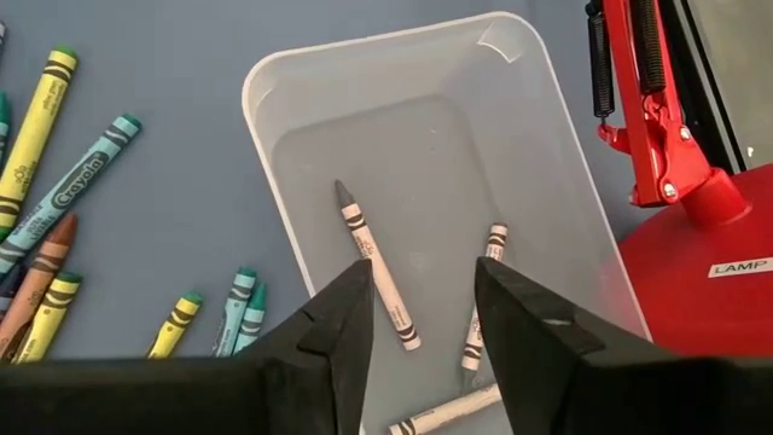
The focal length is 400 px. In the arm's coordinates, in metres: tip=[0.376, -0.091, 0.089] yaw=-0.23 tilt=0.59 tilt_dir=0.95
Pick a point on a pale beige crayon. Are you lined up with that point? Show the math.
Pale beige crayon: at (350, 209)
Where the gripper would land: (361, 283)
Error right in the image ≈ -0.006 m
Error up in the image ≈ 0.036 m
Image right, in the arm's axes = (cos(yaw), sin(yaw)) = (cos(-0.23), sin(-0.23)) = (0.974, -0.228)
Image up, in the arm's axes = (-sin(yaw), cos(yaw)) = (0.228, 0.974)
Move = error right × image right + error up × image up = -0.006 × (0.974, -0.228) + 0.036 × (0.228, 0.974) = (0.002, 0.036) m
New position = tip + move = (0.376, -0.091) + (0.002, 0.036) = (0.378, -0.055) m
Length of the move = √(0.002² + 0.036²) = 0.036 m
Lined up (within 0.02 m)? 0.036 ≥ 0.02, so no
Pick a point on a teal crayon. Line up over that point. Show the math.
Teal crayon: at (239, 294)
Where the gripper would land: (361, 283)
Error right in the image ≈ -0.056 m
Error up in the image ≈ -0.005 m
Image right, in the arm's axes = (cos(yaw), sin(yaw)) = (cos(-0.23), sin(-0.23)) = (0.974, -0.228)
Image up, in the arm's axes = (-sin(yaw), cos(yaw)) = (0.228, 0.974)
Move = error right × image right + error up × image up = -0.056 × (0.974, -0.228) + (-0.005) × (0.228, 0.974) = (-0.056, 0.008) m
New position = tip + move = (0.376, -0.091) + (-0.056, 0.008) = (0.320, -0.083) m
Length of the move = √((-0.056)² + 0.008²) = 0.057 m
Already lined up (within 0.02 m)? 0.057 ≥ 0.02, so no
